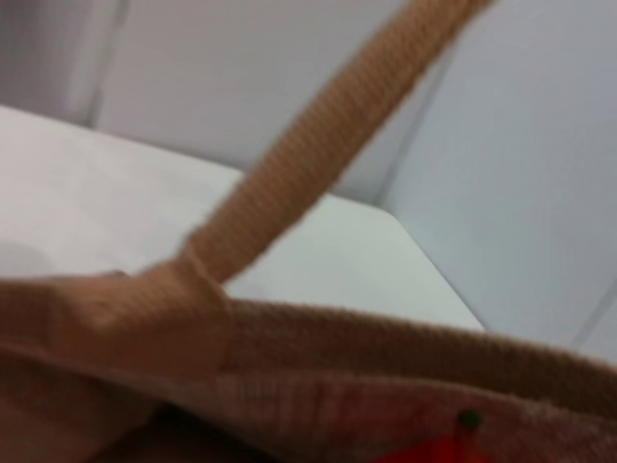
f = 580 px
Verify: the spot at pixel (132, 181) has smaller depth from the camera than the spot at pixel (8, 30). Reply YES or NO.
=> YES.
How far away from the viewer does the spot at pixel (293, 94) sit? No need to be exact.
=> 73 centimetres.
what is distance of the spot at pixel (590, 102) to the camera
No need to be exact.
=> 53 centimetres.
Q: distance between the spot at pixel (132, 181) and the spot at pixel (590, 102)? No need to be exact.
=> 42 centimetres.
Which is closest to the camera between the spot at pixel (411, 272) and the spot at pixel (255, 285)?
=> The spot at pixel (255, 285).
how far away is the spot at pixel (438, 280) from the camera in this shot
No need to be exact.
=> 62 centimetres.
From the spot at pixel (255, 285), how far is the spot at pixel (8, 30)? No need to be exact.
=> 54 centimetres.
